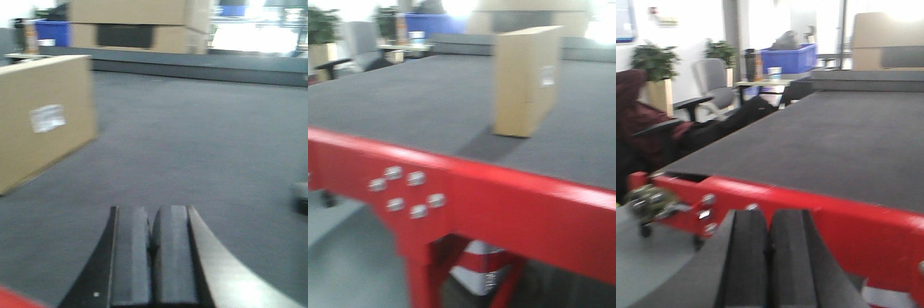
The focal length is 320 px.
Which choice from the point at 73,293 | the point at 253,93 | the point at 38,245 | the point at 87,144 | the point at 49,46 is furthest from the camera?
the point at 49,46

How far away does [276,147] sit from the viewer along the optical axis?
53.6 centimetres

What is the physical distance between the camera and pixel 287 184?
1.416 ft

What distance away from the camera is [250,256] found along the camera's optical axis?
313 millimetres

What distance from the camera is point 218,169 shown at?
18.55 inches

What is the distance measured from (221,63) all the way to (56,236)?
2.429 ft

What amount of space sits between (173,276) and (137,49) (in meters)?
1.45

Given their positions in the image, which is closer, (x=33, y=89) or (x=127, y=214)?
(x=127, y=214)

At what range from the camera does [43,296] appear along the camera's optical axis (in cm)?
27.3

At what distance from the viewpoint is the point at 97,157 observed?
509mm

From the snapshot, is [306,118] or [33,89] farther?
[306,118]

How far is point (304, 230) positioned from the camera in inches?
13.70

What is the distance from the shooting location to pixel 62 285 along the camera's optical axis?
284 mm

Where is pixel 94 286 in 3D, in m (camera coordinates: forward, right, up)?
(0.077, -0.014, -0.032)

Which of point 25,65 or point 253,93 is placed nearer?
point 25,65

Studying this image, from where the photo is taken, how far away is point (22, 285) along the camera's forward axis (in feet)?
0.93

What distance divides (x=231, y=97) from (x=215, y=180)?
1.428ft

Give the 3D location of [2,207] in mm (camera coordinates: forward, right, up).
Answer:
(389, -184, -65)

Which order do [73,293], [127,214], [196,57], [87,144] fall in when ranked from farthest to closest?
1. [196,57]
2. [87,144]
3. [127,214]
4. [73,293]

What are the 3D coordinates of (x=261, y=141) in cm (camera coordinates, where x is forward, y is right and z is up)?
(56.1, 18.7, 2.2)

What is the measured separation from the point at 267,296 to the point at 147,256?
0.109ft

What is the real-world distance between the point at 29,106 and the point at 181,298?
44.1 centimetres

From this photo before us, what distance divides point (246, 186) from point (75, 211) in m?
0.22
